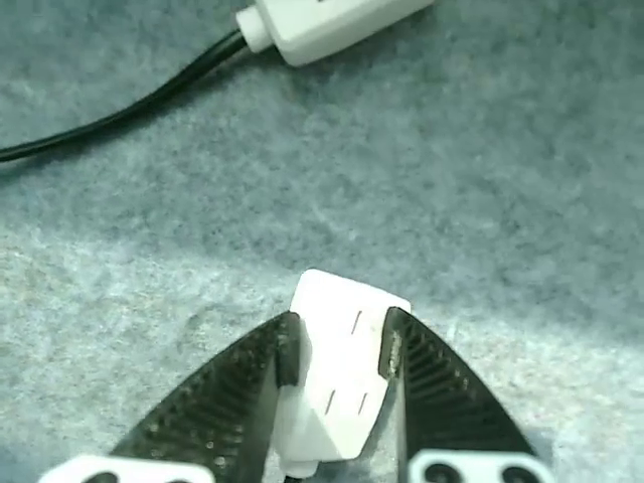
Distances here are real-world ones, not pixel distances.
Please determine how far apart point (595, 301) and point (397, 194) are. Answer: 6.8cm
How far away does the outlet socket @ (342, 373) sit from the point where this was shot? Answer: 12.8cm
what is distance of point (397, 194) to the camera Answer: 13.9cm
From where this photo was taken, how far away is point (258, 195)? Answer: 14.1cm
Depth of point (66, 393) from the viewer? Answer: 14.7cm
